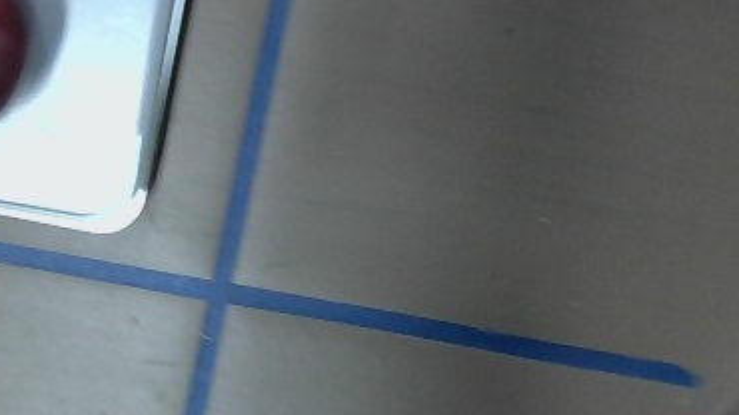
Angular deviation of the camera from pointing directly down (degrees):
13
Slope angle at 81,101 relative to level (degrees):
1
